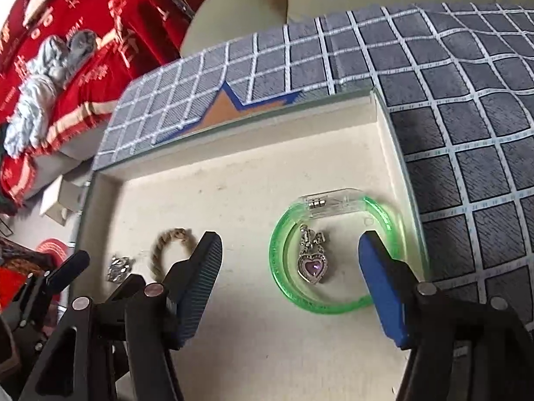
Question: Can you tell how far the silver heart pendant at x=312, y=266 is from the camera? Reply in plain English.
Answer: About 14.8cm.

Question: Can you estimate how wide the silver heart pendant at x=312, y=266 actually is? Reply in plain English.
Answer: I'd estimate 1.7cm.

